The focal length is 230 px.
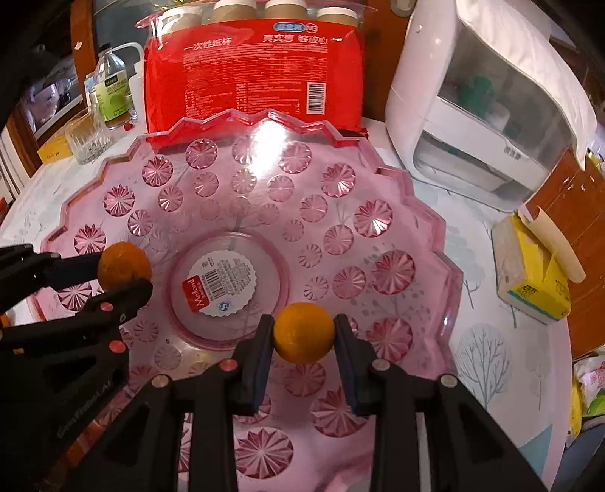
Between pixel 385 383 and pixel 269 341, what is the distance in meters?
0.051

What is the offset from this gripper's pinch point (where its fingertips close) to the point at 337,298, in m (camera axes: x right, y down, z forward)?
(0.021, -0.012, 0.017)

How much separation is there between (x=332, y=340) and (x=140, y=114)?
1.435ft

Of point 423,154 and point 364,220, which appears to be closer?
point 364,220

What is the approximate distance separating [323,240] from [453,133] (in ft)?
0.592

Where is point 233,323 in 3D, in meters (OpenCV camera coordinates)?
(-0.047, 0.042, 0.147)

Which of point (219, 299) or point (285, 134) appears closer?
point (219, 299)

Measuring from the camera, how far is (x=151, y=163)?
0.513 feet

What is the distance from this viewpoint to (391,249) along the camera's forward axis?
0.139m

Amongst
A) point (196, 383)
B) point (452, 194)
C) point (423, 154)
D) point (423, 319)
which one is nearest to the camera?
point (196, 383)

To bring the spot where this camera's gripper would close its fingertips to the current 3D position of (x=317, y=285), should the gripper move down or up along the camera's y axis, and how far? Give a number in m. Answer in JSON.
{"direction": "up", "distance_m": 0.019}

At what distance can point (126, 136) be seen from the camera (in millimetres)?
271

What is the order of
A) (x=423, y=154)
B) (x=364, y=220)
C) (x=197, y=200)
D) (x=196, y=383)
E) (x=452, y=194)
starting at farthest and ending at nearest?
1. (x=452, y=194)
2. (x=423, y=154)
3. (x=197, y=200)
4. (x=364, y=220)
5. (x=196, y=383)

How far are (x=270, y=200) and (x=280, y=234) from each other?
0.102 feet

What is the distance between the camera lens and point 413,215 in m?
0.135

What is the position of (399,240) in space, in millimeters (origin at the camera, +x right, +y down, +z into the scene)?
(61, -13, 137)

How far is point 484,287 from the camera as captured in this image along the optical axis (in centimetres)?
18.6

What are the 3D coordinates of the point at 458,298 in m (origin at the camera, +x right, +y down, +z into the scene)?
(0.079, 0.019, 0.098)

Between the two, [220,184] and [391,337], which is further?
[220,184]

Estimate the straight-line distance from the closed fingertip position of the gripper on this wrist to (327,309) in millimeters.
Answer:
22

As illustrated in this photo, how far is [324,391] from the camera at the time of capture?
103 millimetres

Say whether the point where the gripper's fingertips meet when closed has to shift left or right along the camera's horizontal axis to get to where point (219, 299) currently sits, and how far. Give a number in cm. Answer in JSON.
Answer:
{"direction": "left", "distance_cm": 6.0}

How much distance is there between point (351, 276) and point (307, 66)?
0.235 m

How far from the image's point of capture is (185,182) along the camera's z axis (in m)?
0.175

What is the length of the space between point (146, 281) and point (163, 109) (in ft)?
0.703

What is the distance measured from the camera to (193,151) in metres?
0.172

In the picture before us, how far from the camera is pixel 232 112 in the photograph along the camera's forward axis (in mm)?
167
